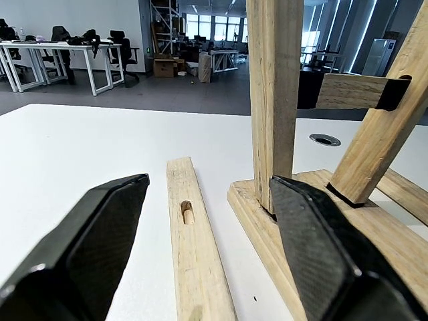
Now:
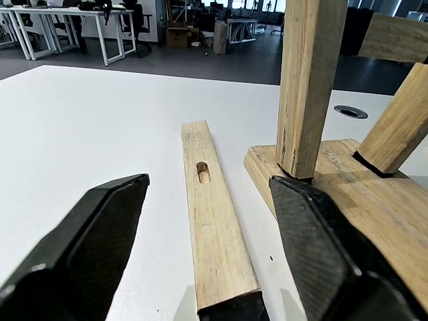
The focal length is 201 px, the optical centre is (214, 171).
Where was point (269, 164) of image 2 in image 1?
[249, 200]
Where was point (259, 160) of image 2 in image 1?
[240, 196]
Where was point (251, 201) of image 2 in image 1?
[235, 238]
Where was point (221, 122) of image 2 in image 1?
[205, 156]
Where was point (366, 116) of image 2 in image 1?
[339, 143]
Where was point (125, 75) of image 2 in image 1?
[112, 112]
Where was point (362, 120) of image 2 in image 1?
[335, 147]
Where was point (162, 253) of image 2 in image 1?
[146, 302]
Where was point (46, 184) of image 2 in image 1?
[30, 233]
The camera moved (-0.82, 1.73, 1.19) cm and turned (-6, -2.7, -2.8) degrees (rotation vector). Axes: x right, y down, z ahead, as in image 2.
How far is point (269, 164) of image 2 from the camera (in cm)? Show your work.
Same point in image 1: (249, 200)
Lens distortion: small
Corrected for the turn = (249, 200) rotated by (6, 2.7, 2.8) degrees = (257, 181)
Disparity in y = 181 - 164 = 17 px
Pixels from centre = 181 - 171 = 10 px
Depth = (focal length * move down - pixels from centre * move ahead) / disparity = (201 * 1.73 - 10 * 1.19) / 17 = (347.73 - 11.9) / 17 = 335.83 / 17 = 19.8 cm
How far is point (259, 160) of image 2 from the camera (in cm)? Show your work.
Same point in image 1: (240, 196)
Lens distortion: small
Corrected for the turn = (240, 196) rotated by (6, 2.7, 2.8) degrees = (249, 176)
Disparity in y = 176 - 160 = 16 px
Pixels from centre = 176 - 171 = 5 px
Depth = (focal length * move down - pixels from centre * move ahead) / disparity = (201 * 1.73 - 5 * 1.19) / 16 = (347.73 - 5.95) / 16 = 341.78 / 16 = 21.4 cm
